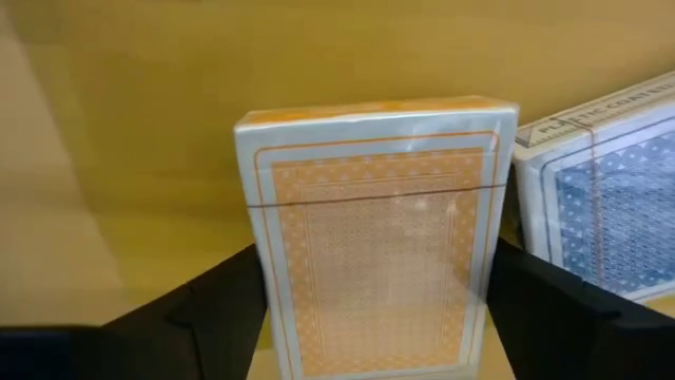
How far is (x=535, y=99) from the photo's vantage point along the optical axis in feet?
0.322

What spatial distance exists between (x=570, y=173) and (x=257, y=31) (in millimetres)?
88

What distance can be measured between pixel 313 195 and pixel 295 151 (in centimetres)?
1.1

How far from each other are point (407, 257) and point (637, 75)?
3.34 inches

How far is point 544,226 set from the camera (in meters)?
0.093

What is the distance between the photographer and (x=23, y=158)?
96 mm

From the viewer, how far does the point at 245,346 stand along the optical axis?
8.4 centimetres

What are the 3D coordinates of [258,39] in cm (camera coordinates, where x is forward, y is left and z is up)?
(8.8, 2.1, 4.0)

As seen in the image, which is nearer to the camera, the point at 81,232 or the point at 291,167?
the point at 291,167

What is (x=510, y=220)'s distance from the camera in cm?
10.1

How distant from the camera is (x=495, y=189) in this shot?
0.081 m

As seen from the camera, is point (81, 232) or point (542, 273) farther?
point (81, 232)

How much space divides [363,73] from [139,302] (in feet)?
0.351

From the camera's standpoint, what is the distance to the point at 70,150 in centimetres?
9.6

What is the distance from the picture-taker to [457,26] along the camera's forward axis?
8.9 cm

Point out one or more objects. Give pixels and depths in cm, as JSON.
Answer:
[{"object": "blue card pack", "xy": [601, 201], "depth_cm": 9.1}, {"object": "beige card pack", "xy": [375, 232], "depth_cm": 8.4}]

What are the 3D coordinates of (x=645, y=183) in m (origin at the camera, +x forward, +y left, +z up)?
(0.090, -0.082, 0.003)
